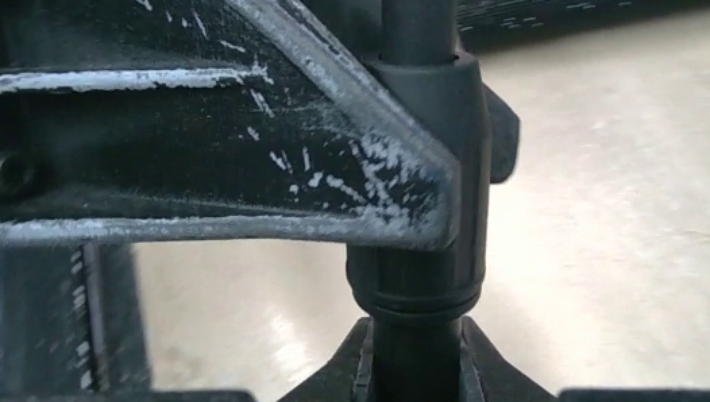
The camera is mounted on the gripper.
* **farther item, the point at [398, 131] vs the point at [89, 379]:** the point at [89, 379]
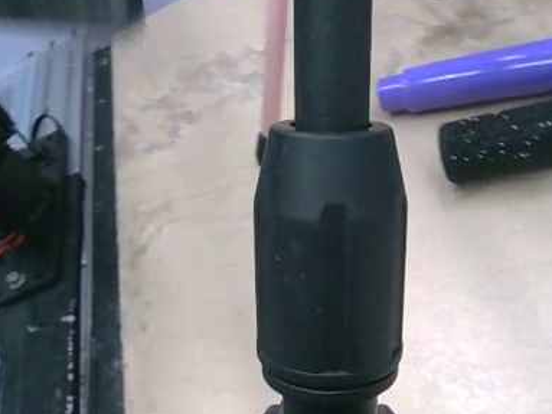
* **farther item, the point at [306, 65] vs the point at [79, 247]:** the point at [79, 247]
